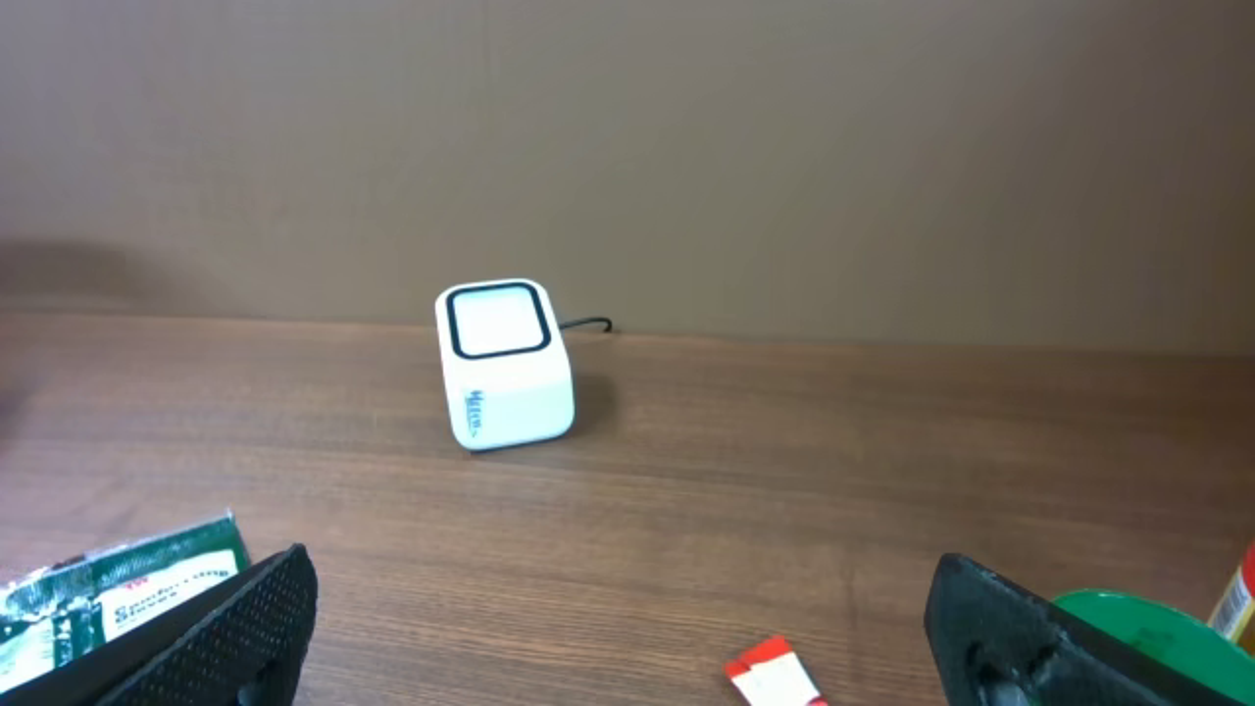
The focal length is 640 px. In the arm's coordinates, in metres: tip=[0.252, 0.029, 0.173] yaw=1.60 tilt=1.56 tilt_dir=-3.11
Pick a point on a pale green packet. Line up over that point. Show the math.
Pale green packet: at (93, 597)
Going straight down, the gripper lands: below the image
Gap right in the image ≈ -0.274 m
Gap up in the image ≈ 0.163 m
Image right, in the arm's axes = (cos(yaw), sin(yaw)) = (cos(1.60), sin(1.60)) = (-0.029, 1.000)
Image up, in the arm's axes = (-sin(yaw), cos(yaw)) = (-1.000, -0.029)
Move = gap right · image right + gap up · image up = -0.274 · (-0.029, 1.000) + 0.163 · (-1.000, -0.029) = (-0.155, -0.279) m
New position = tip + move = (0.252, 0.029) + (-0.155, -0.279) = (0.097, -0.250) m
Distance to move = √((-0.155)² + (-0.279)²) = 0.319 m
Lined up to begin with (within 0.02 m)? 0.319 ≥ 0.02, so no
